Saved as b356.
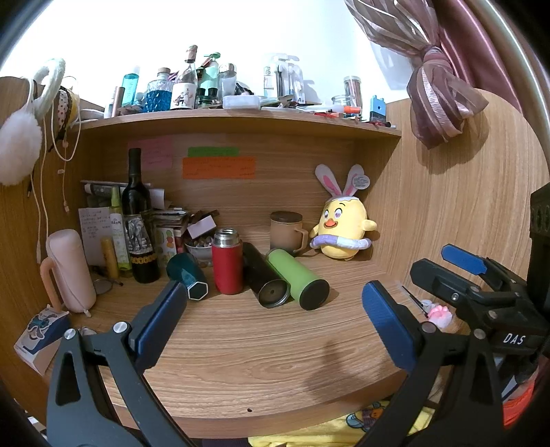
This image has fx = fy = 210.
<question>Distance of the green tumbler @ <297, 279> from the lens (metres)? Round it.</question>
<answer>It's 0.37 m away.</answer>
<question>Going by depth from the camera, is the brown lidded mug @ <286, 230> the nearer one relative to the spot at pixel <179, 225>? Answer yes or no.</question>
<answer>No.</answer>
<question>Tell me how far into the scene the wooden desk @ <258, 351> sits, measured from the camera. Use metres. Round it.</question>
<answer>I'd estimate 0.27 m.</answer>
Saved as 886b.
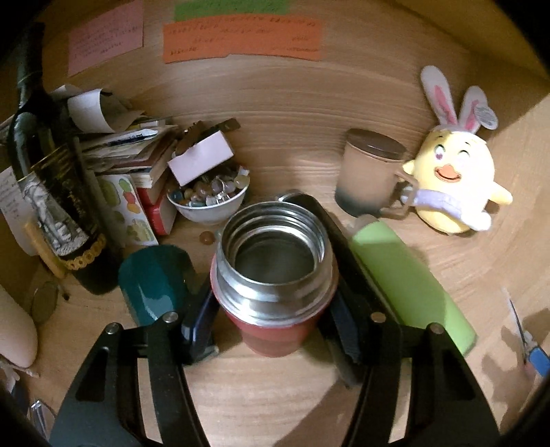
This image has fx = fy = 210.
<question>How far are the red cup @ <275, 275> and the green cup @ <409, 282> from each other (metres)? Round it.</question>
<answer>My estimate is 0.13 m.</answer>
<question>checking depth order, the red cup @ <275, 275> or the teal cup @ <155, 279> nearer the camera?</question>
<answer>The red cup, by the look of it.</answer>
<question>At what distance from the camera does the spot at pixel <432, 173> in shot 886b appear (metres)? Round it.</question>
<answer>The spot at pixel <432, 173> in shot 886b sits about 0.26 m away.</answer>
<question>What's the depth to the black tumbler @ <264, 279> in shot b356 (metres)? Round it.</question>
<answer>Approximately 0.37 m.</answer>
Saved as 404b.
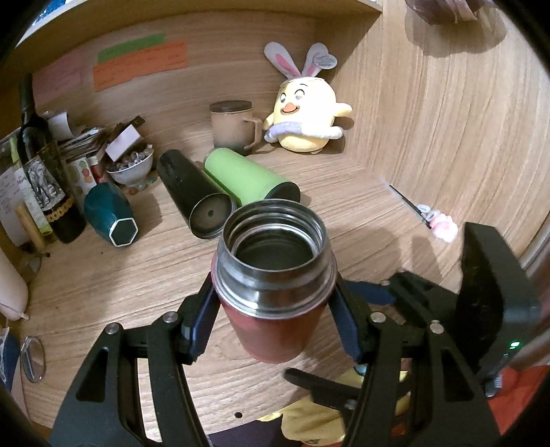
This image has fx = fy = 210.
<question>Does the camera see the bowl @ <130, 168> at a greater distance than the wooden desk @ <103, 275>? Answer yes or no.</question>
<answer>Yes.</answer>
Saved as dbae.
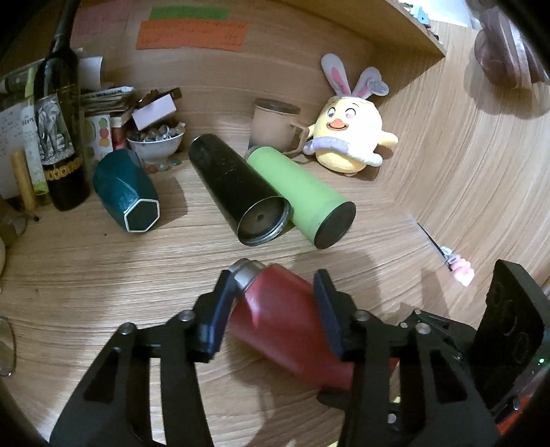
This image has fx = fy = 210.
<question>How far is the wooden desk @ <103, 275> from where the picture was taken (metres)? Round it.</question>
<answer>Depth: 0.15 m.</answer>
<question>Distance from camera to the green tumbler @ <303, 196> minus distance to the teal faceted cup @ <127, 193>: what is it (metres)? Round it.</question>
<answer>Around 0.06 m, I think.</answer>
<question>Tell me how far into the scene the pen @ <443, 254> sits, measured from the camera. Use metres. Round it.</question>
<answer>Roughly 0.29 m from the viewpoint.</answer>
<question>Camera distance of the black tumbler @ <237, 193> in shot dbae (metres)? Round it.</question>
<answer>The camera is 0.21 m from the black tumbler @ <237, 193> in shot dbae.</answer>
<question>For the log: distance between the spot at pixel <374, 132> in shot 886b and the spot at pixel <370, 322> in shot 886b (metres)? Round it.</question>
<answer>About 0.30 m.</answer>
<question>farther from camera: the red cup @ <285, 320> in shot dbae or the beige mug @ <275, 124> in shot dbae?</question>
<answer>The beige mug.</answer>
